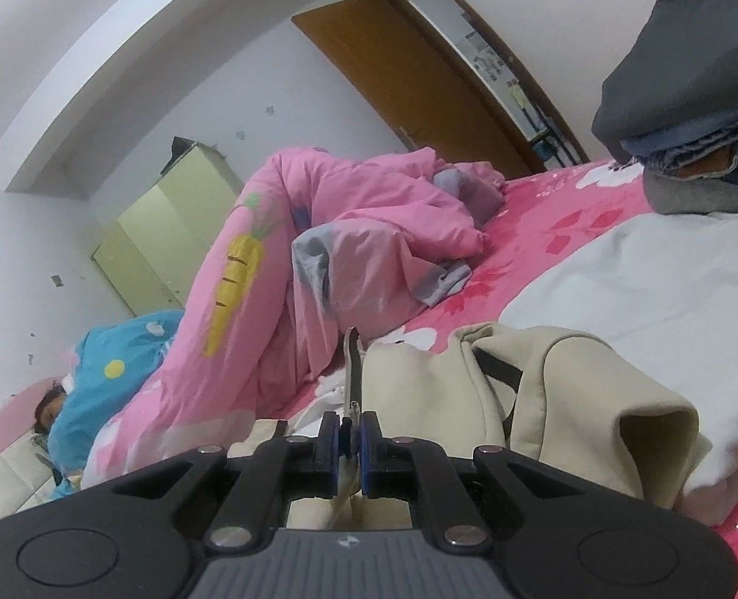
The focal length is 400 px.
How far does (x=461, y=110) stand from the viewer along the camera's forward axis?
2.14 meters

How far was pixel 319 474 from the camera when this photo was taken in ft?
0.28

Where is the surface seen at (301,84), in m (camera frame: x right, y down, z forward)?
(-0.436, -1.460, 2.383)

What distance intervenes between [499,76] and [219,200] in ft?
6.49

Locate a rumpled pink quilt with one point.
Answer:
(352, 236)

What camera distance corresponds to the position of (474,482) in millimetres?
80

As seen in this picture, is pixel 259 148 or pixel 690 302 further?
pixel 259 148

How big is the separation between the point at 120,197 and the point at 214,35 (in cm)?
139.5

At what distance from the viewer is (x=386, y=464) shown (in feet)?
0.29

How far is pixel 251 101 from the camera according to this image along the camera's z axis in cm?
240.5

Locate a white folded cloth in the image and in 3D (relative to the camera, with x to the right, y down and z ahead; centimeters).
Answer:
(648, 301), at (18.4, -0.2, 21.5)

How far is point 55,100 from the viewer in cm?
169.1

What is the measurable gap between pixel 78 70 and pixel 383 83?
192.6 centimetres

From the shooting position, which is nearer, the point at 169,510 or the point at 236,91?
the point at 169,510

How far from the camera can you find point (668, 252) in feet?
0.77

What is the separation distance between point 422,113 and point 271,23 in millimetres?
1330

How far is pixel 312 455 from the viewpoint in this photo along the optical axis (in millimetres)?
91

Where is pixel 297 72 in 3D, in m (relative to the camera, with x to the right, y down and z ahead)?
(-0.467, -1.552, 2.369)

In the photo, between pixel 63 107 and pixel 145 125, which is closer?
pixel 63 107
